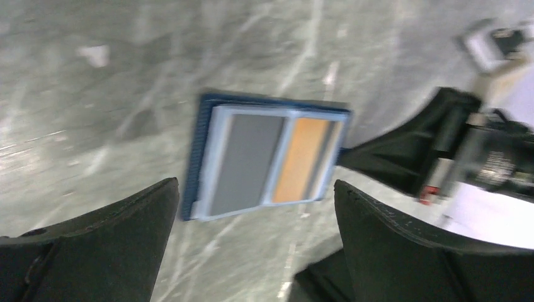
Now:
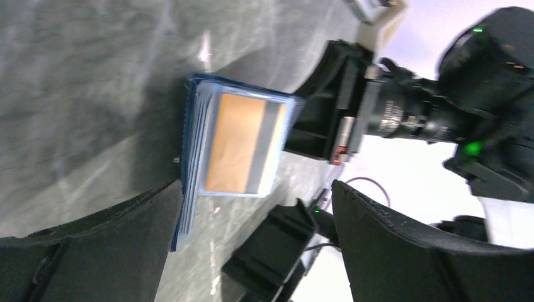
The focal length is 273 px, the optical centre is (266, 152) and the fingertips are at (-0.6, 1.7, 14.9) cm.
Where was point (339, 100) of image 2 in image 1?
[436, 141]
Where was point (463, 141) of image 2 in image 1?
out of view
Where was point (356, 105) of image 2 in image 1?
[454, 149]
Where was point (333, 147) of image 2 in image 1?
[421, 185]
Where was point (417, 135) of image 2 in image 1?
[526, 195]
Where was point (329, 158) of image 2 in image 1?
[416, 195]
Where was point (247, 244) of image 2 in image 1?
[322, 263]
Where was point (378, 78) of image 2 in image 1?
[483, 126]
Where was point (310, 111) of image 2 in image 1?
[406, 147]
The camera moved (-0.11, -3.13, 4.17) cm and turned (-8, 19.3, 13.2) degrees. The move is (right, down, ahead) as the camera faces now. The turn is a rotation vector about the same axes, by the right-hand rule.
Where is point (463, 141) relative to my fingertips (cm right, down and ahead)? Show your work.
Match in image 1: out of view, so can't triangulate
Estimated depth ~ 24.8 cm
Right of the camera ~ 18.2 cm
Down from the camera ~ -1.0 cm
Offset = (right, down, depth) - fingertips = (18.2, -1.0, 24.8) - (-0.6, 1.7, 14.9) = (18.8, -2.7, 9.9) cm
Between the fingers? no
